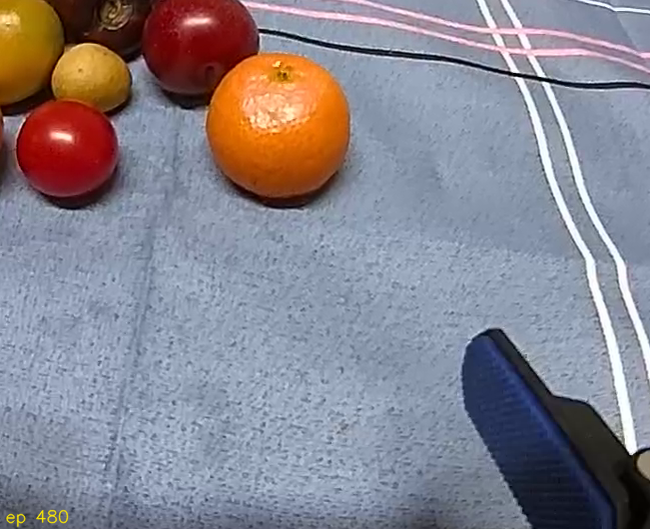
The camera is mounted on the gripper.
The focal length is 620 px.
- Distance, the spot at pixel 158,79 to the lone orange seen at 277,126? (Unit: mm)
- About 57 millimetres
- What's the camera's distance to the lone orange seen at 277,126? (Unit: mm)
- About 174 millimetres
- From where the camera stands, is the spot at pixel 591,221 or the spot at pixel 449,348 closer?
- The spot at pixel 449,348
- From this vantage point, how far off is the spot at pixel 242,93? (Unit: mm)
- About 176 millimetres
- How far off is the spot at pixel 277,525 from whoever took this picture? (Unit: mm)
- About 139 millimetres
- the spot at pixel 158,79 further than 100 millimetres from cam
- Yes
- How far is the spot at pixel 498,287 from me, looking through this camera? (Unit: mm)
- About 191 millimetres
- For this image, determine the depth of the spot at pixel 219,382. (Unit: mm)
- About 156 millimetres
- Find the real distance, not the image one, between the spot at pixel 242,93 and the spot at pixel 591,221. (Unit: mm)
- About 136 millimetres
